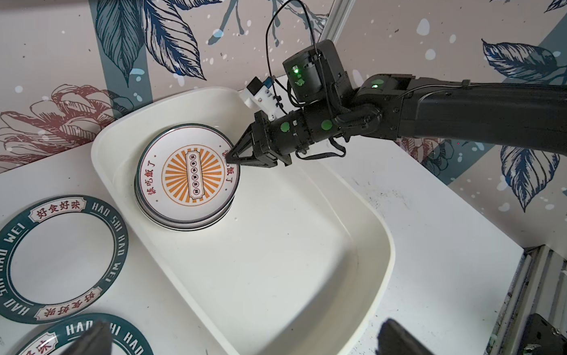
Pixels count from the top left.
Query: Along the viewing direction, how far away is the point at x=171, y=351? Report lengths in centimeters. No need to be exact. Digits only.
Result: 35
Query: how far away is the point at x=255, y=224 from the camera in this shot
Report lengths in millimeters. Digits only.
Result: 500
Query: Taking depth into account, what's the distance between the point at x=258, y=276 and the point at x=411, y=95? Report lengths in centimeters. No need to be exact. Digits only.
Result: 32
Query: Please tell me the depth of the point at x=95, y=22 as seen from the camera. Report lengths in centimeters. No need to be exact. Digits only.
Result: 39
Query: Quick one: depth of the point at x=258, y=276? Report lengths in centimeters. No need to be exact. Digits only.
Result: 45
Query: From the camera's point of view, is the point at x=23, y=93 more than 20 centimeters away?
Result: Yes.
